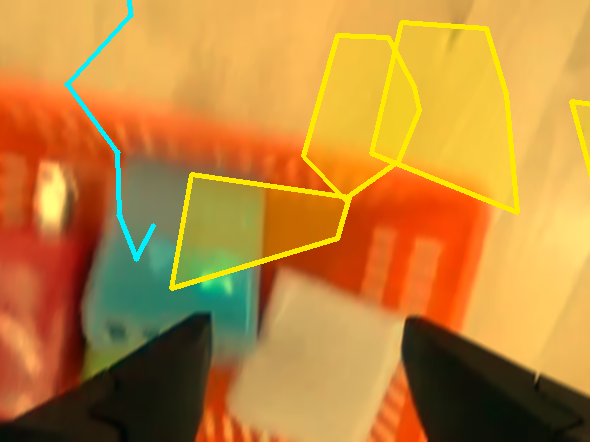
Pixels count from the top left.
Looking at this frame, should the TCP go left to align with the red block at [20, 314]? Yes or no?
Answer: yes
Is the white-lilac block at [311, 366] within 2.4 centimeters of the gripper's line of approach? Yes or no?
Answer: yes
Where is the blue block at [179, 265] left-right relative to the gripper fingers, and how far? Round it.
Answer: left by 3 centimeters
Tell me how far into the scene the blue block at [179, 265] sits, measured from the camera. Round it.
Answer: 12 centimeters
